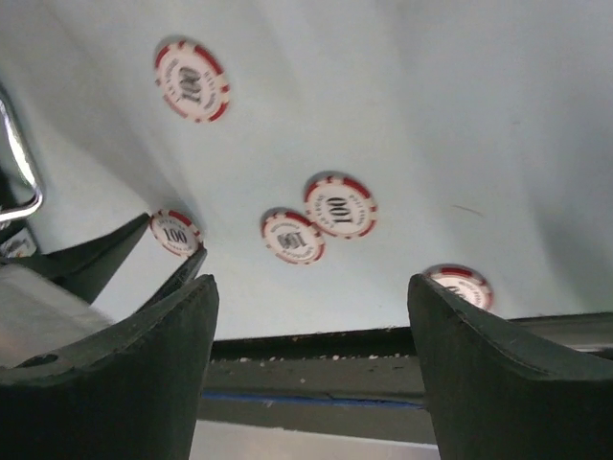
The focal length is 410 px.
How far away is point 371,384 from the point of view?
32.4cm

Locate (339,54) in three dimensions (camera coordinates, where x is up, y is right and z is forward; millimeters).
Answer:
(72, 14, 169)

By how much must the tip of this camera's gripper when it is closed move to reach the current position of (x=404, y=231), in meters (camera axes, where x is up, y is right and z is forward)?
(0.017, 0.050, 0.067)

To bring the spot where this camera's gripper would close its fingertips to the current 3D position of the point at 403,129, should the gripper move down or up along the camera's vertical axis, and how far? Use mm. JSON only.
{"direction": "up", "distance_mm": 62}

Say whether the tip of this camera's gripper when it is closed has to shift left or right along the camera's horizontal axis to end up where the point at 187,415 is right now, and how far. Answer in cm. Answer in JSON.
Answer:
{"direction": "left", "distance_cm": 3.4}

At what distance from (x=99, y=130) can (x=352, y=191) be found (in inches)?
6.34

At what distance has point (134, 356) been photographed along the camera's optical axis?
0.08 m

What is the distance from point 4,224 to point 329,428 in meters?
0.33

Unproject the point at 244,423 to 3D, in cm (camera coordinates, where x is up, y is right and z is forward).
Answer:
(-22.2, -7.1, 47.3)

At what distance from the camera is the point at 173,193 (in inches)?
10.42

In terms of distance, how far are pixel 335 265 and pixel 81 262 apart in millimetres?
139

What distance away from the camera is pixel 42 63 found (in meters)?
0.23

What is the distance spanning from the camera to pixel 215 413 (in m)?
0.49

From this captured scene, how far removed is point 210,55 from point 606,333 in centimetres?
24.4

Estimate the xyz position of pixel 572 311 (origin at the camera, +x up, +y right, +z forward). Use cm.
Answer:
(-4.3, 13.9, 21.1)

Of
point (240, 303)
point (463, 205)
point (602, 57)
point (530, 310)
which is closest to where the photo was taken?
point (602, 57)

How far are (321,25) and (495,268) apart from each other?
145mm

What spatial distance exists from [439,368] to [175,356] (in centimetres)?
6.9

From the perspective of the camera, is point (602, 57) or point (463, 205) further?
point (463, 205)

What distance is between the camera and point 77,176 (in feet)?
0.96

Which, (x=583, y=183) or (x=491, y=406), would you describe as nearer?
(x=491, y=406)

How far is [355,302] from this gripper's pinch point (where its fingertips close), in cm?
12.8

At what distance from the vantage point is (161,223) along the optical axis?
0.945 feet

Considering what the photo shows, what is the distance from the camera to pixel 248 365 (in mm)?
383

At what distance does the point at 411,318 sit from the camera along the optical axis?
0.14m

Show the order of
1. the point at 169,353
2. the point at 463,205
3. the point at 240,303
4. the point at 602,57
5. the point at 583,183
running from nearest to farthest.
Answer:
the point at 169,353, the point at 602,57, the point at 583,183, the point at 463,205, the point at 240,303

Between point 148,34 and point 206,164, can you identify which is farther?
point 206,164
